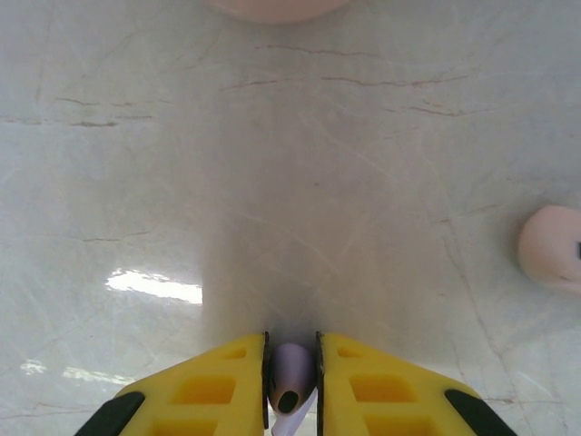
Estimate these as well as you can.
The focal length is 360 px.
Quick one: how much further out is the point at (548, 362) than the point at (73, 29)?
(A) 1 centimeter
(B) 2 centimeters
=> B
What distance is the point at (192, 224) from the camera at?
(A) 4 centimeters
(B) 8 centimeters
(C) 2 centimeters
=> B
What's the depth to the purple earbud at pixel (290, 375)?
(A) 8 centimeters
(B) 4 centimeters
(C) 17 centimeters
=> A
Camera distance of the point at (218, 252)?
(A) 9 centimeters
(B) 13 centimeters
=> A
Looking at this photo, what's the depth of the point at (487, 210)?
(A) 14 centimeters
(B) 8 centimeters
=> B
